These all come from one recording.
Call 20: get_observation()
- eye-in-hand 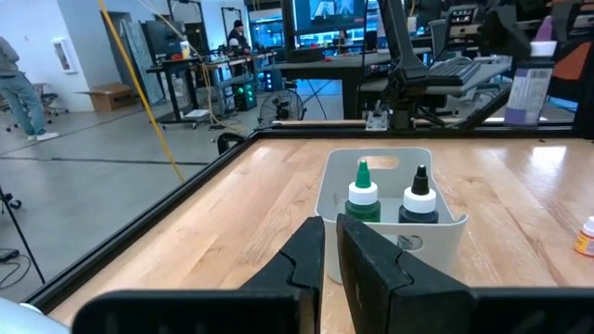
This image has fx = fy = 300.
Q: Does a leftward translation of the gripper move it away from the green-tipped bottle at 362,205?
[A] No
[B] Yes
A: [B]
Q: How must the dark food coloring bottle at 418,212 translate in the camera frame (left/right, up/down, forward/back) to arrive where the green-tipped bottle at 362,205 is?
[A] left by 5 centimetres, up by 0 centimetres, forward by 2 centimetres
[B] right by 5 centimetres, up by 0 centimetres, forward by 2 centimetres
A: [A]
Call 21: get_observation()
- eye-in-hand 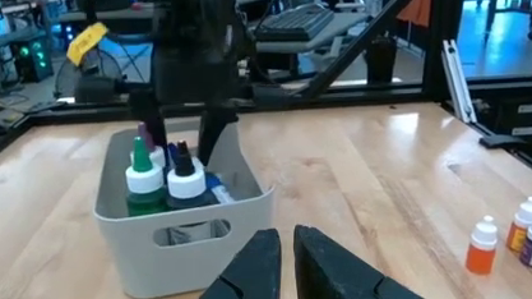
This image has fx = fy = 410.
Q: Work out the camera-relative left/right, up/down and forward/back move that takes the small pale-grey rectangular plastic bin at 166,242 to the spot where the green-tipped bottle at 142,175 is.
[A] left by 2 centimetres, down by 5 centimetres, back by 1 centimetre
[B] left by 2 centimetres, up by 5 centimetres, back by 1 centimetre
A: [B]
